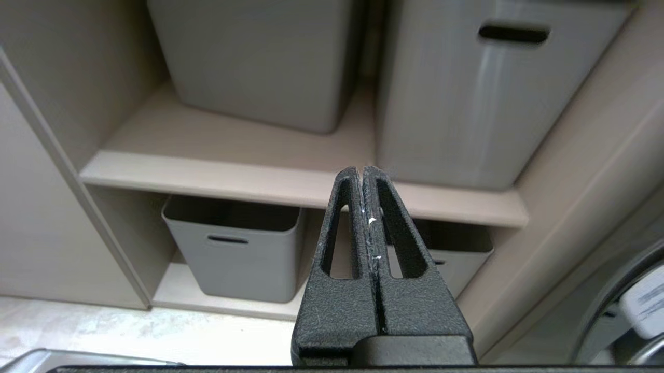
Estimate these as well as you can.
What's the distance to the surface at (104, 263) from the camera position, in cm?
Approx. 65.8 centimetres
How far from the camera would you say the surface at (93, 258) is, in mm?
Approx. 649 millimetres
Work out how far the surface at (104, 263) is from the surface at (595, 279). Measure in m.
Approx. 0.845 metres
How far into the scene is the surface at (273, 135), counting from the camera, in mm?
Approx. 630 millimetres
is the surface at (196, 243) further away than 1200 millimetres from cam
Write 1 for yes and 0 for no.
0
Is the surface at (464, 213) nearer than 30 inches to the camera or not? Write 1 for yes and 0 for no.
1
